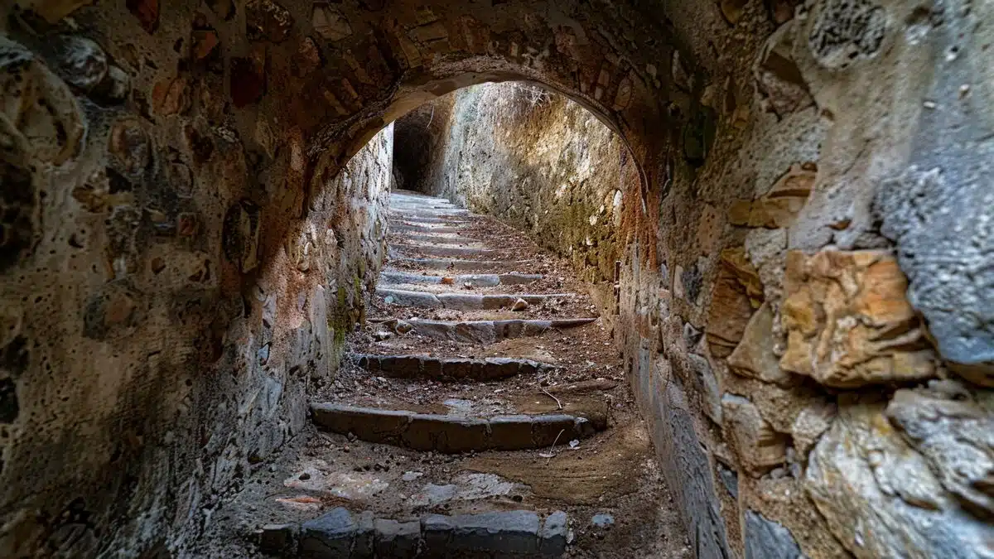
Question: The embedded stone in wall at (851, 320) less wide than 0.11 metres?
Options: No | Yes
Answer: No

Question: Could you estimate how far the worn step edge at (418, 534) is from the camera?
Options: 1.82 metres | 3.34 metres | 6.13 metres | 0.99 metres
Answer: 1.82 metres

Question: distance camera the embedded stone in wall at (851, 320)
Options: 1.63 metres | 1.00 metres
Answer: 1.00 metres

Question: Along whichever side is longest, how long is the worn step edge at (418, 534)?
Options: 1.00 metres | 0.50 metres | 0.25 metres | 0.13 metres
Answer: 1.00 metres

